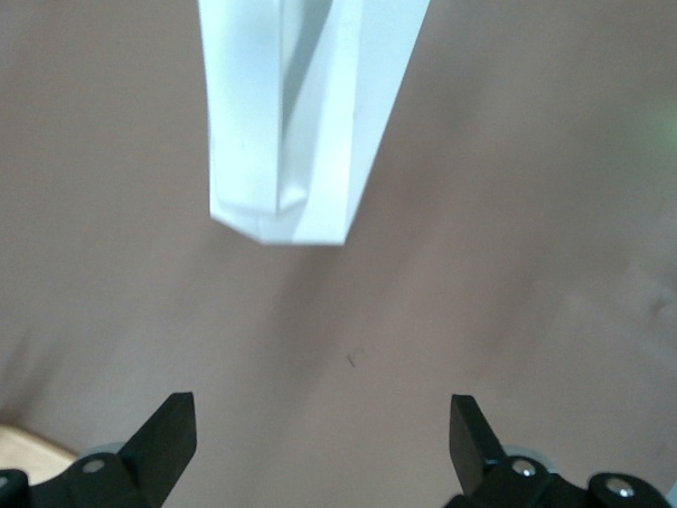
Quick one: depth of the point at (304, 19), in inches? 8.3
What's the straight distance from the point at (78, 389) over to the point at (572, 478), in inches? 27.3
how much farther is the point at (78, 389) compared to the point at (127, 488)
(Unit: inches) 18.5
